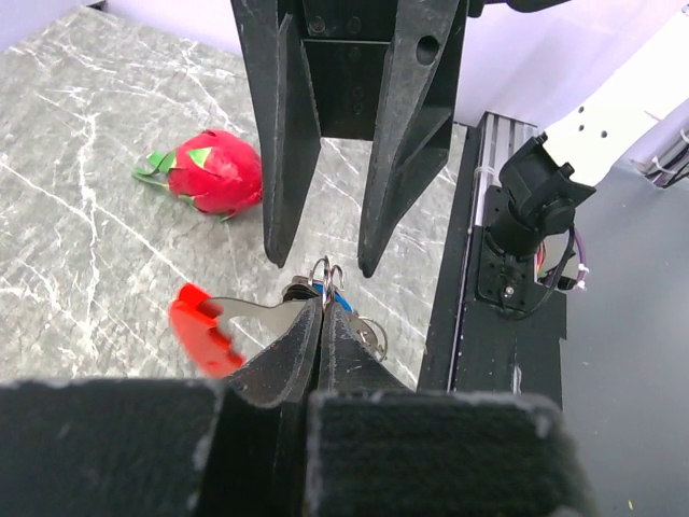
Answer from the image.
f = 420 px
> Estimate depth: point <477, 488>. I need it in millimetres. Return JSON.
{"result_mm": 29}
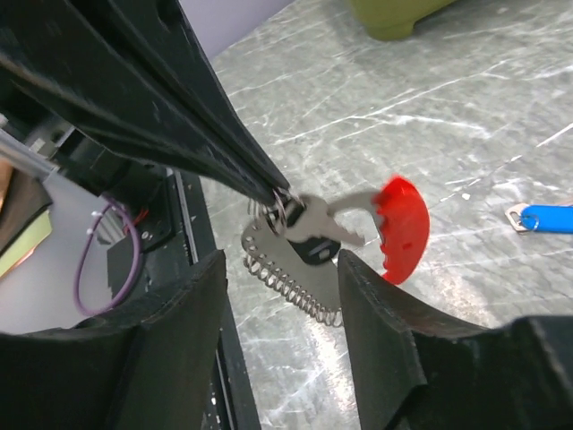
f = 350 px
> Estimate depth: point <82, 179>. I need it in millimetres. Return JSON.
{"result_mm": 408}
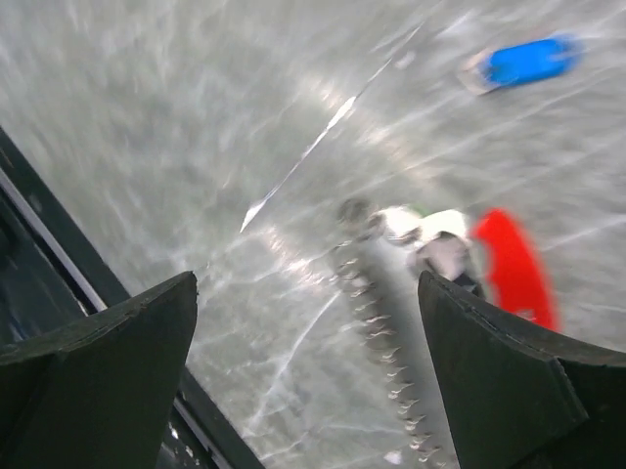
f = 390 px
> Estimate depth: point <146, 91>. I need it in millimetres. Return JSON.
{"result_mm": 300}
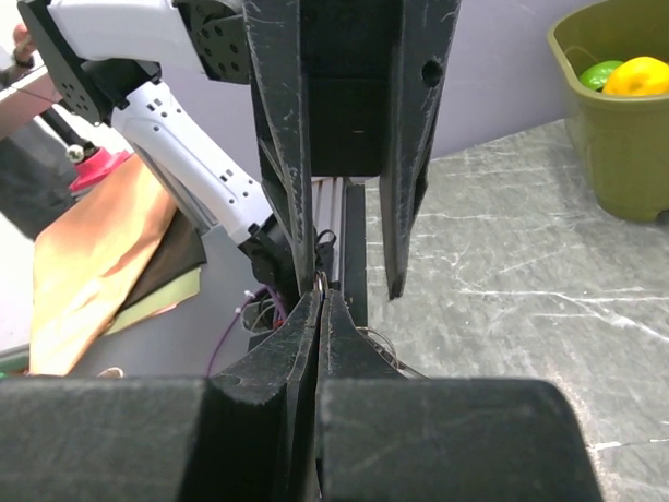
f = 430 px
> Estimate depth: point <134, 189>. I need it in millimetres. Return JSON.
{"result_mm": 912}
